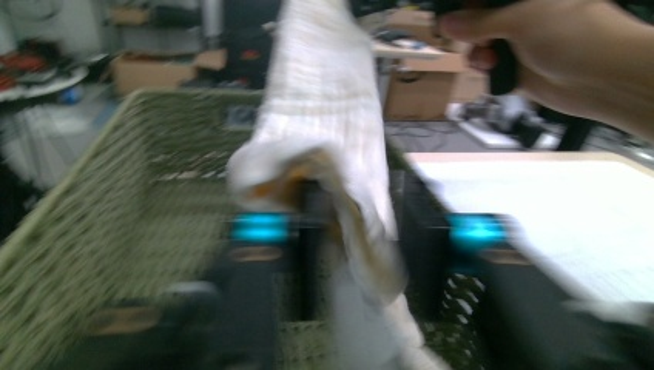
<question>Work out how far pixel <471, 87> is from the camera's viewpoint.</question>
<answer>295 cm</answer>
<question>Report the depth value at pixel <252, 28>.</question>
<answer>272 cm</answer>
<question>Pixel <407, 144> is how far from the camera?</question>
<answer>228 cm</answer>
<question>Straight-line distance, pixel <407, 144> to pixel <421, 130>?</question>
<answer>33 cm</answer>
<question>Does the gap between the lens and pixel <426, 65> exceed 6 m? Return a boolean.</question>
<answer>False</answer>
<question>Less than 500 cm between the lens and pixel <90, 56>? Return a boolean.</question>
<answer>True</answer>
